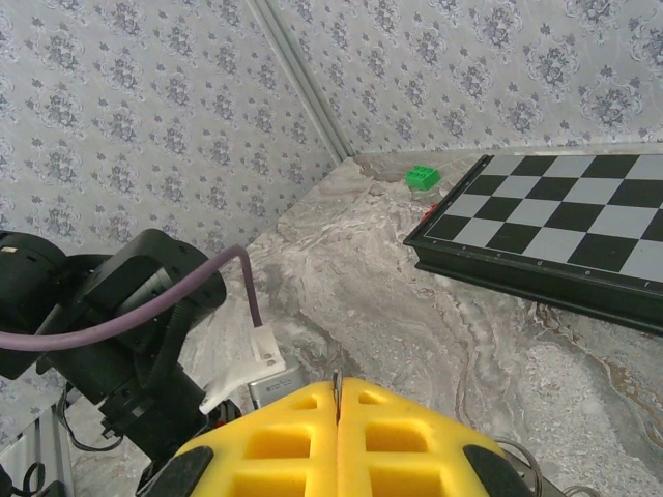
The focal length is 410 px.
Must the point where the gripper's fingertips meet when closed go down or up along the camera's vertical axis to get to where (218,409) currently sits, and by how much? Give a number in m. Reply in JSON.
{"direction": "down", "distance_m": 0.085}

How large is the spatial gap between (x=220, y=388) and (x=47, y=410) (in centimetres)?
56.4

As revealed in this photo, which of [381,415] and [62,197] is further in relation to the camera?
[62,197]

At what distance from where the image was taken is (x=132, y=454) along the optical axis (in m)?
0.484

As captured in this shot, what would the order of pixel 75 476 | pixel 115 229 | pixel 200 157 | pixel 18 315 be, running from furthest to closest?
pixel 200 157, pixel 115 229, pixel 75 476, pixel 18 315

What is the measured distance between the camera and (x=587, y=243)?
13.52 inches

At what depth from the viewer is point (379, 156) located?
0.809m

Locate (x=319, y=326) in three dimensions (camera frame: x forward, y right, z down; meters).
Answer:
(0.498, -0.016, 0.096)

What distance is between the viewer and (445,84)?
2.091 feet

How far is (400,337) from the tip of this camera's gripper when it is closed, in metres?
0.340

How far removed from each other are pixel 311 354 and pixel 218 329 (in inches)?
8.01

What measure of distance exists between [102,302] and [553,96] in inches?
22.51

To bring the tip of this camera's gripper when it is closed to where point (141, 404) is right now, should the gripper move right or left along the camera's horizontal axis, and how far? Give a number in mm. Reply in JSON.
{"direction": "left", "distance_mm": 130}

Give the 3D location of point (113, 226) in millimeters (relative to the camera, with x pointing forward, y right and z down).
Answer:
(690, -377, -39)

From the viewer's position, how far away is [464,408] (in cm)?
32.9

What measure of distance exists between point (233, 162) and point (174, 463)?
2.589 feet

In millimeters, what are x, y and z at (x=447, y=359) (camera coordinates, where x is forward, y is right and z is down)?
(373, 105, 102)

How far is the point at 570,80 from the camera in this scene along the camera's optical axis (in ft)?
1.657

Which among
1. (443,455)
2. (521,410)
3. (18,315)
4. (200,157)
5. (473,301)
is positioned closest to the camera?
(443,455)

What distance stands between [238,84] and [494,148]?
1.611 ft

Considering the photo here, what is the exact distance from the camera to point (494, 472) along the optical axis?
5.7 cm

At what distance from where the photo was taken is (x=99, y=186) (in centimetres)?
67.1

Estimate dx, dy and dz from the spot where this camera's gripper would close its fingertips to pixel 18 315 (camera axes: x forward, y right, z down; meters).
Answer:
(0.140, -0.184, 0.003)

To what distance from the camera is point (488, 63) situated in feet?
1.854

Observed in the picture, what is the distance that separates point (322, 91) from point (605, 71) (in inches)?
20.93

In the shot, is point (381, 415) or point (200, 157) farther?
point (200, 157)

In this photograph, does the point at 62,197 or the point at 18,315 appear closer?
the point at 18,315
